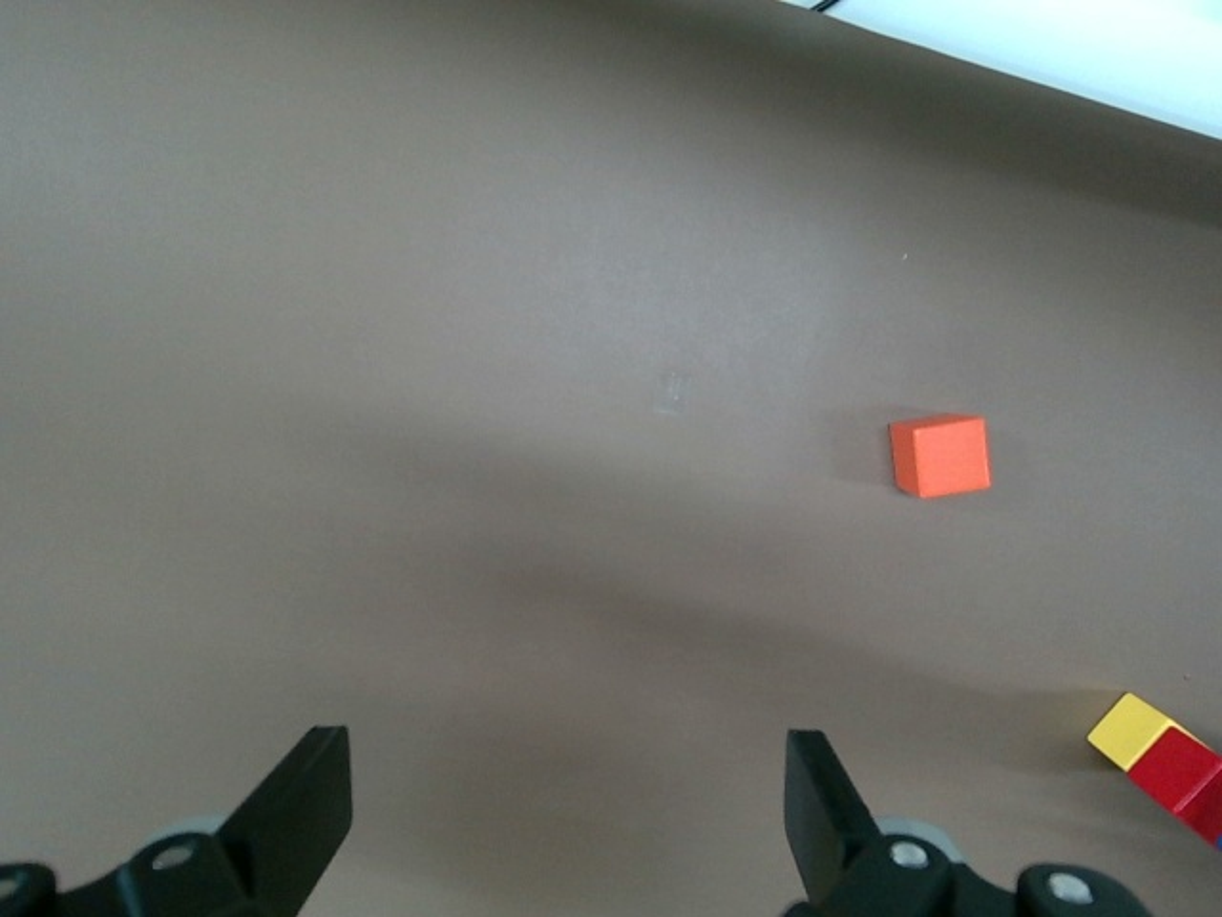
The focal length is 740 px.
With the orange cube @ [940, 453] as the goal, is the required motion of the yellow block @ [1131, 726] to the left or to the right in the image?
left

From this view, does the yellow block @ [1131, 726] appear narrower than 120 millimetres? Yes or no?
yes

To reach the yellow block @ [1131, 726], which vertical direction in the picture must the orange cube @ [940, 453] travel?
down

